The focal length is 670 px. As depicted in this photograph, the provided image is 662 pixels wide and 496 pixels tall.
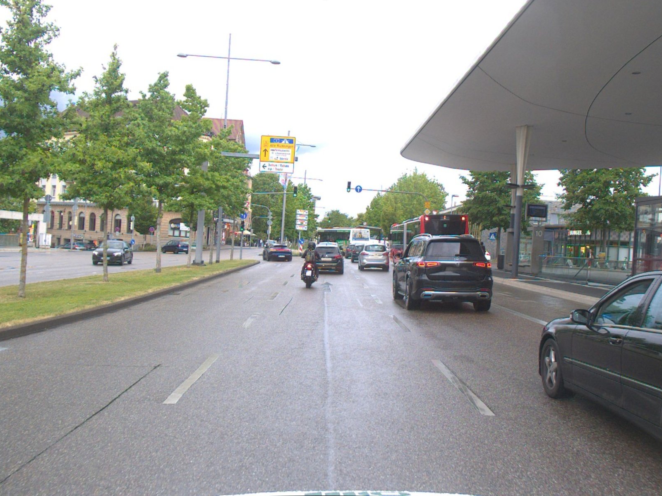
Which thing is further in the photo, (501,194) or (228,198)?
(501,194)

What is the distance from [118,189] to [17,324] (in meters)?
10.4

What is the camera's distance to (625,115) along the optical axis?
28.9 metres

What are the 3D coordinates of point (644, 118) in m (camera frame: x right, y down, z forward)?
(13.73, -5.39, 29.36)

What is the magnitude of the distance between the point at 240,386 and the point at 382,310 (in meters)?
9.07

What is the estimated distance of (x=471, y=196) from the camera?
228 feet

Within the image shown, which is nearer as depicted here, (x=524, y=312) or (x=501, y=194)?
(x=524, y=312)

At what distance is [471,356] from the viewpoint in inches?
374

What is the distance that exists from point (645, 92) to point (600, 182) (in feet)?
115

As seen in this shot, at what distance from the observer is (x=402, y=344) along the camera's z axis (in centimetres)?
1052

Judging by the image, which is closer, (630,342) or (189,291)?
(630,342)

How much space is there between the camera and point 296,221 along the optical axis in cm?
7583

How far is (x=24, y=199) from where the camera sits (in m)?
14.6

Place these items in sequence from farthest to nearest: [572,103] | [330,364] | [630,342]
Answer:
[572,103]
[330,364]
[630,342]

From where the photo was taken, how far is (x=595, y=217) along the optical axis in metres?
59.5

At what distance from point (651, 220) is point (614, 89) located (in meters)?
4.80

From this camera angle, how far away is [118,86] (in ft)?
67.8

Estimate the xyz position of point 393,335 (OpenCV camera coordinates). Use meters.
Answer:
(1.09, 1.45, 11.69)

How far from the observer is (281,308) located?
16114mm

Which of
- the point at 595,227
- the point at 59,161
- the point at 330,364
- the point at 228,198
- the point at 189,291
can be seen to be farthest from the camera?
the point at 595,227

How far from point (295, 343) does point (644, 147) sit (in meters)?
32.1

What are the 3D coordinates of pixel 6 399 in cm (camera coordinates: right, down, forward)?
(-311, 139, 638)

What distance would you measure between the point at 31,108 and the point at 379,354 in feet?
32.7
